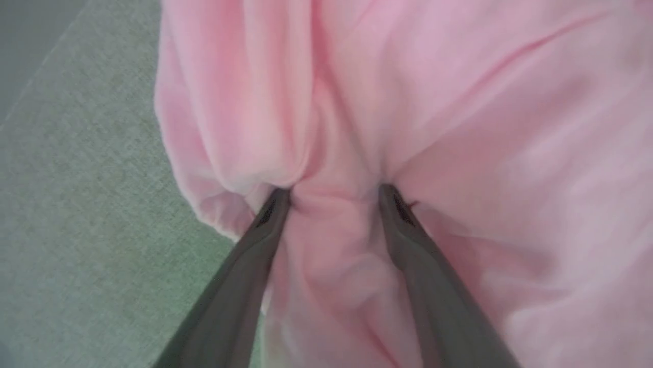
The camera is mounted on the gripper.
The range from the camera to the spot at pixel (107, 19) is 3.7 inches.
The real-world distance between the spot at pixel (107, 19) and the spot at pixel (134, 35) is approximately 0.6 inches.
The spot at pixel (134, 35) is at a depth of 3.6 inches.
Measured from the camera, the spot at pixel (62, 115) is 3.7 inches away.
distance from the spot at pixel (62, 115) to the spot at pixel (128, 40) is roughly 1.6 inches
Along the camera's viewing axis, the spot at pixel (128, 40) is 3.6 inches out.
